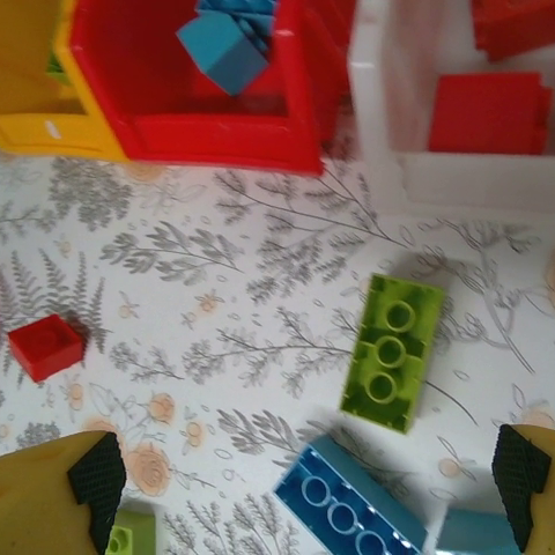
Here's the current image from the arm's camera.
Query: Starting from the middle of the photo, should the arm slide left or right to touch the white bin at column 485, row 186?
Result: right
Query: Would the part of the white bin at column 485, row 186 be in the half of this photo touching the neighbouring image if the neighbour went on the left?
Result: no
